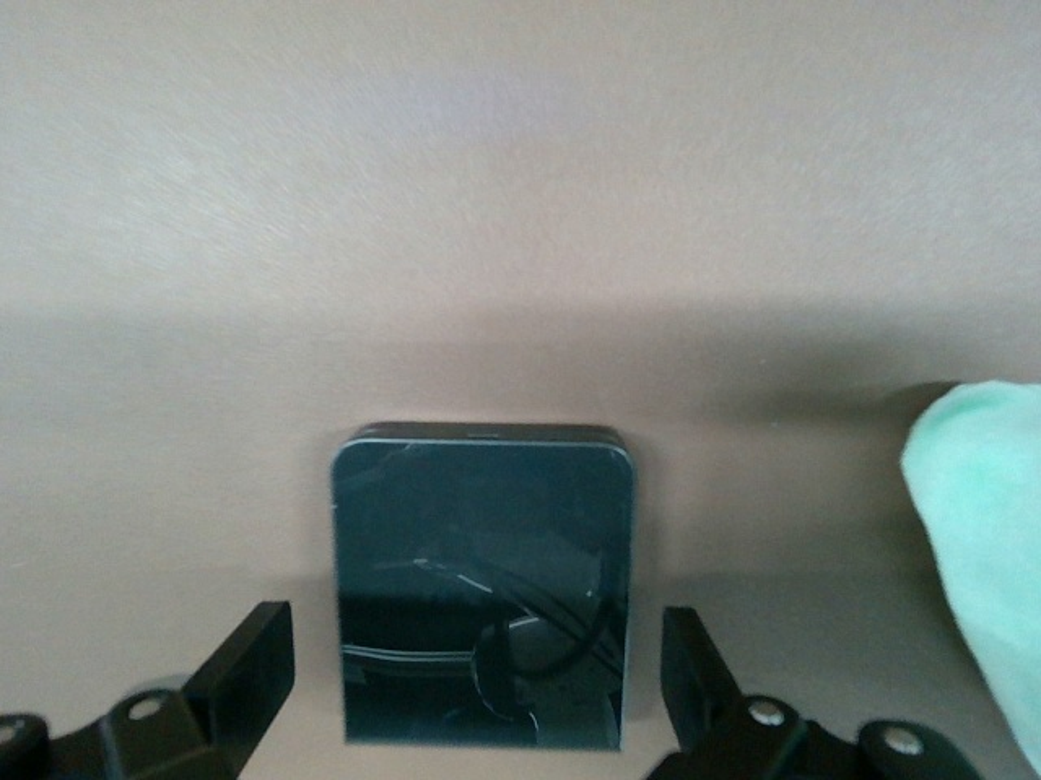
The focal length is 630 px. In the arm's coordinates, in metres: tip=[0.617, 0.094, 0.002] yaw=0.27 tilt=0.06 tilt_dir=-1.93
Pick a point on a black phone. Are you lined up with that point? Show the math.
Black phone: pixel (482, 587)
Spot straight below the gripper: (483, 621)
Gap right in the picture ≈ 0.001 m
Gap up in the picture ≈ 0.014 m
Picture right, in the arm's axes = (cos(yaw), sin(yaw)) = (cos(0.27), sin(0.27)) = (0.964, 0.267)
Picture up, in the arm's axes = (-sin(yaw), cos(yaw)) = (-0.267, 0.964)
Move = gap right × picture right + gap up × picture up = 0.001 × (0.964, 0.267) + 0.014 × (-0.267, 0.964) = (-0.003, 0.014) m
Target = tip + move = (0.617, 0.094) + (-0.003, 0.014) = (0.614, 0.108) m
Distance to move = √((-0.003)² + 0.014²) = 0.014 m
Lined up (within 0.02 m)? 0.014 < 0.02, so yes
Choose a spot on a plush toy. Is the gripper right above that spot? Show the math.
Plush toy: pixel (983, 520)
Spot straight below the gripper: (483, 621)
Gap right in the picture ≈ 0.106 m
Gap up in the picture ≈ 0.038 m
Picture right, in the arm's axes = (cos(yaw), sin(yaw)) = (cos(0.27), sin(0.27)) = (0.964, 0.267)
Picture up, in the arm's axes = (-sin(yaw), cos(yaw)) = (-0.267, 0.964)
Move = gap right × picture right + gap up × picture up = 0.106 × (0.964, 0.267) + 0.038 × (-0.267, 0.964) = (0.092, 0.065) m
Target = tip + move = (0.617, 0.094) + (0.092, 0.065) = (0.709, 0.159) m
Distance to move = √(0.092² + 0.065²) = 0.113 m
Lined up (within 0.02 m)? 0.113 ≥ 0.02, so no
